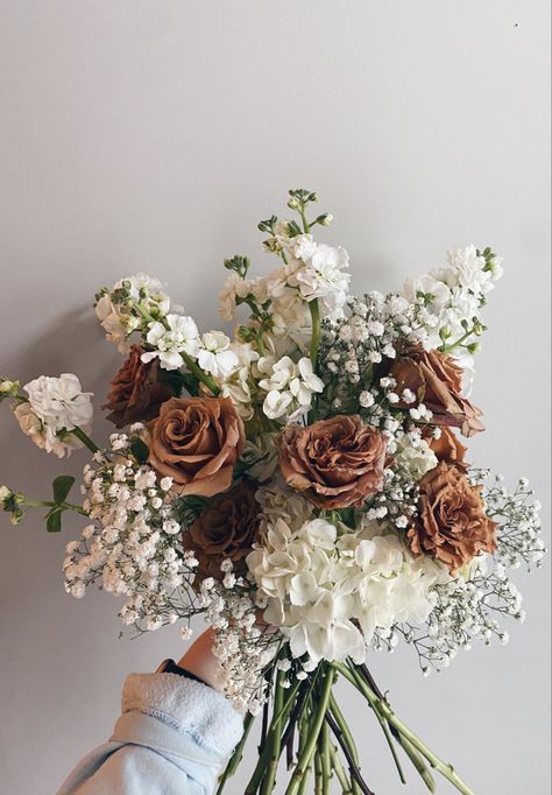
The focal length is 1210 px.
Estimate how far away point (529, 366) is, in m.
1.40
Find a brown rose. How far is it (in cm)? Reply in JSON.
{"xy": [451, 519], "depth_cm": 105.2}
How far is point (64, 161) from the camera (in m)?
1.23
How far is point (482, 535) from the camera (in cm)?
105.6
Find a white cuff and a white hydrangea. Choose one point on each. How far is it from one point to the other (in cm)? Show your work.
White cuff: at (185, 709), depth: about 110.5 cm
White hydrangea: at (338, 586), depth: about 104.6 cm
Offset across the image: about 18.1 cm
Depth offset = 110.5 - 104.6 = 5.9 cm
Distance = sqrt(offset across the image^2 + depth offset^2) = sqrt(18.1^2 + 5.9^2) = 19.0 cm
